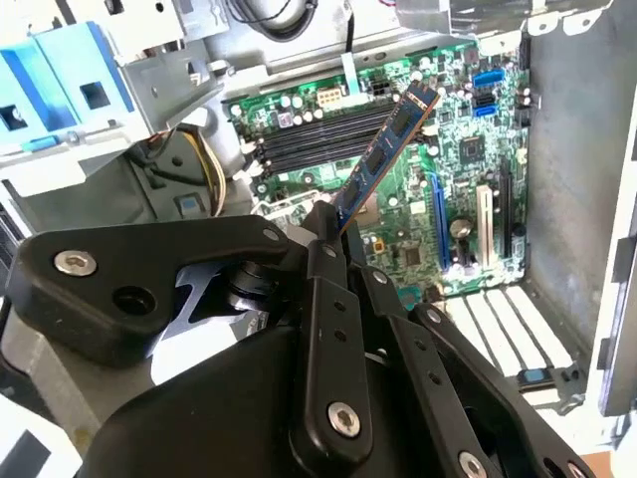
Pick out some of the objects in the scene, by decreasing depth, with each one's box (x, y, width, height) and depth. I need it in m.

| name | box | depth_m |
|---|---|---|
| green computer motherboard | [229, 43, 303, 265] | 0.379 |
| black cable | [122, 148, 85, 39] | 0.356 |

